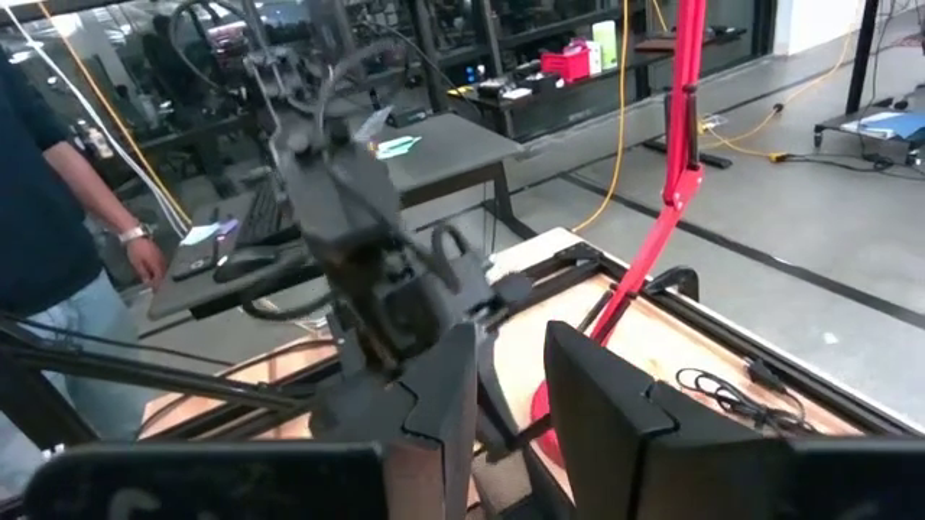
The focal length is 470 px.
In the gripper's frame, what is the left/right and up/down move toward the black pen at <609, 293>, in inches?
right 5.4in and down 6.2in
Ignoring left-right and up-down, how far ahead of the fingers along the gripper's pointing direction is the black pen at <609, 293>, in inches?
approx. 14.5in
